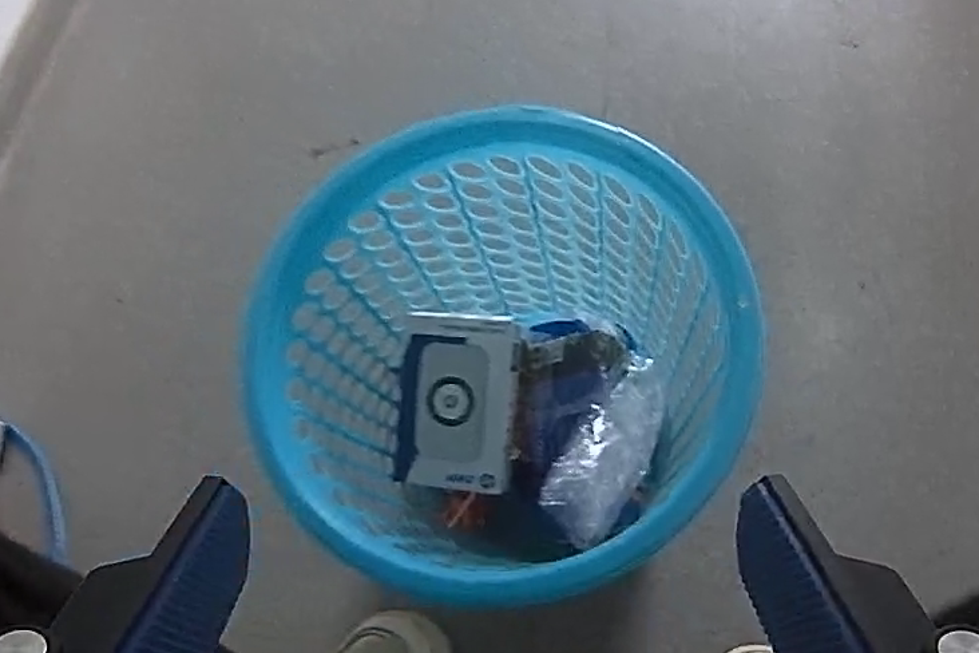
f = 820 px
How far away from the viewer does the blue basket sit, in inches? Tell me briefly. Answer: It's 21 inches away.
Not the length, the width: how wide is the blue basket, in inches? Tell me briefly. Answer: I'd say 11 inches.
